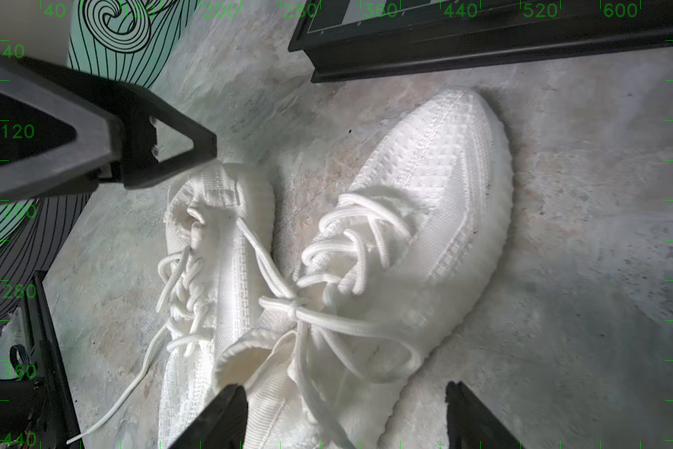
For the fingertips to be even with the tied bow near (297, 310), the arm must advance 3.6 cm.
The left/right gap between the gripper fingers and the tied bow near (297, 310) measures 1.9 cm to the left.
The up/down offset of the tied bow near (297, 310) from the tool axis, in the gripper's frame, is 0.4 cm up.
